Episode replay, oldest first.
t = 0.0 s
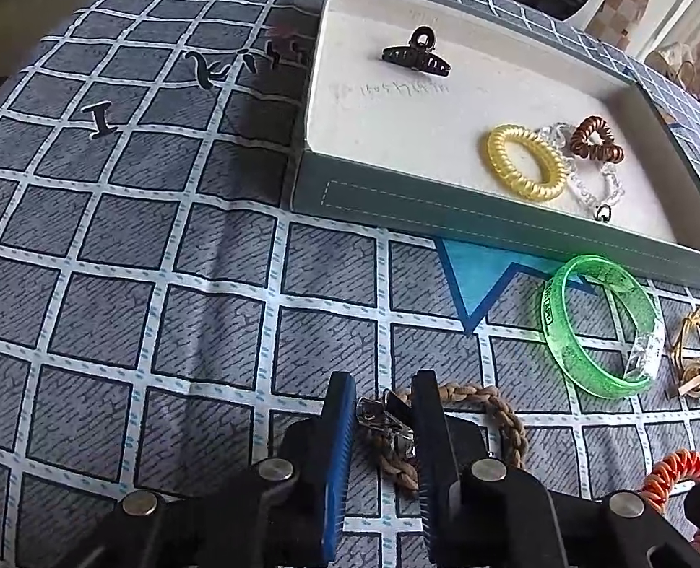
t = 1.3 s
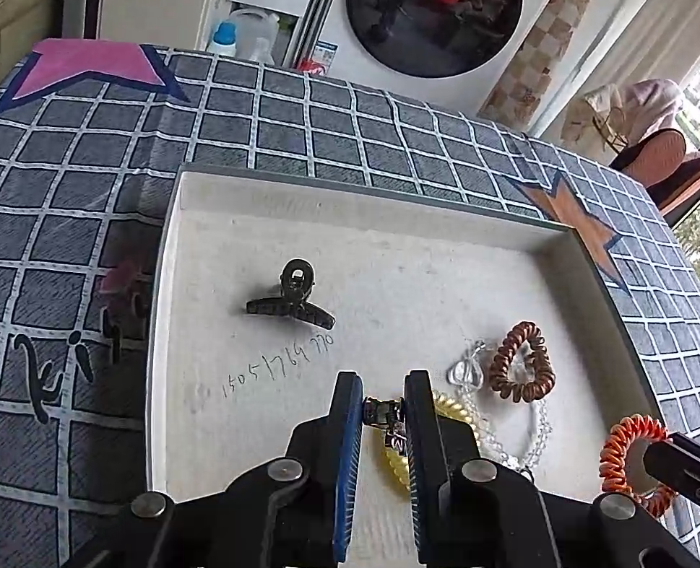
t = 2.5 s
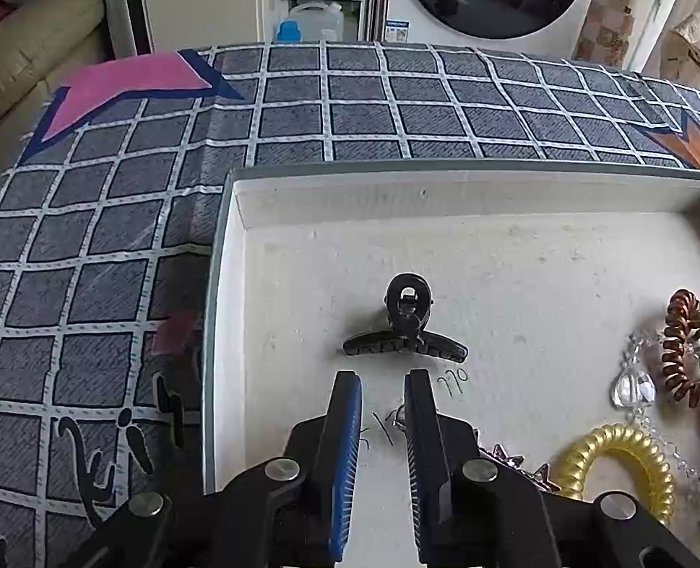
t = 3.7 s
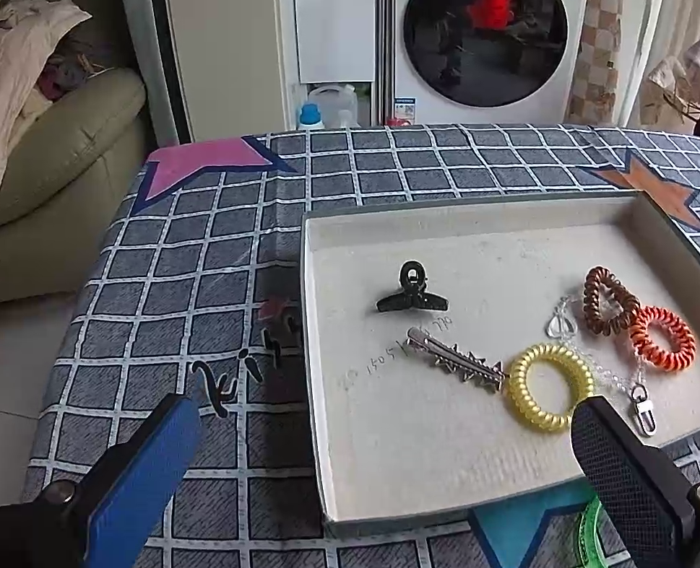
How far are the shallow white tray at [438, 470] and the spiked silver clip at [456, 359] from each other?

Approx. 6.5 cm

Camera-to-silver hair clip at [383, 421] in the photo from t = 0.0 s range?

Approx. 14.8 cm

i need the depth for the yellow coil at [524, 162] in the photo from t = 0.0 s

Approx. 24.4 cm

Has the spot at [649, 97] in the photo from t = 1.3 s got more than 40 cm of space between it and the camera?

Yes

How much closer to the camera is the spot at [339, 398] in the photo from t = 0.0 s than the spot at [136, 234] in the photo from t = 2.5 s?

10.1 cm

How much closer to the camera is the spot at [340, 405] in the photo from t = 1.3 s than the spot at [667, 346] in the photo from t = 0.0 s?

10.6 cm

